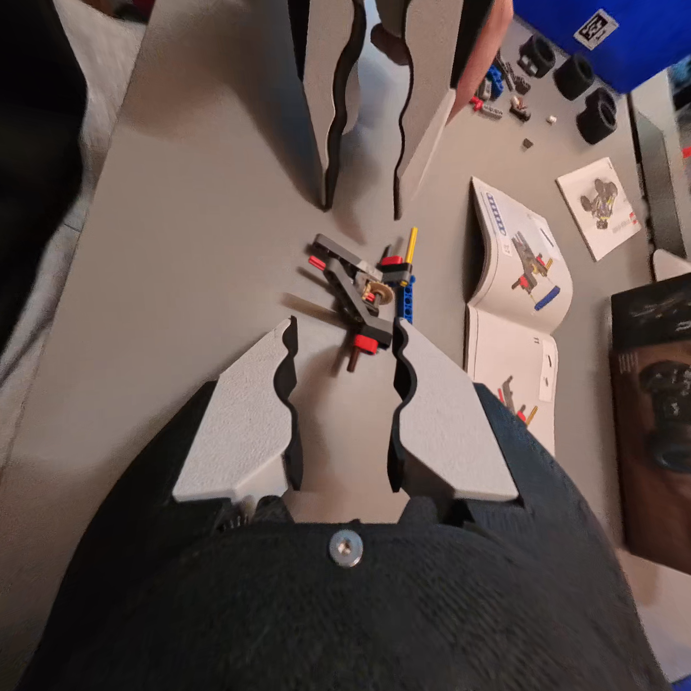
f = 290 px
Operator: Could you tell me how far apart the surface at (121,50) and the surface at (675,539) really are? Report lengths in meters.
Robot: Measured in 3D, the distance from the surface at (121,50) to the surface at (675,539) is 0.581 metres.
Operator: Could you tell me how far apart the surface at (690,129) and the surface at (297,257) really are? Report lengths in meters.
Robot: Measured in 3D, the distance from the surface at (690,129) to the surface at (297,257) is 3.018 metres.
Operator: Could you tell me how far apart the surface at (215,165) and the surface at (398,498) really are? Report lengths in meters.
Robot: Measured in 3D, the distance from the surface at (215,165) to the surface at (398,498) is 0.234 metres.
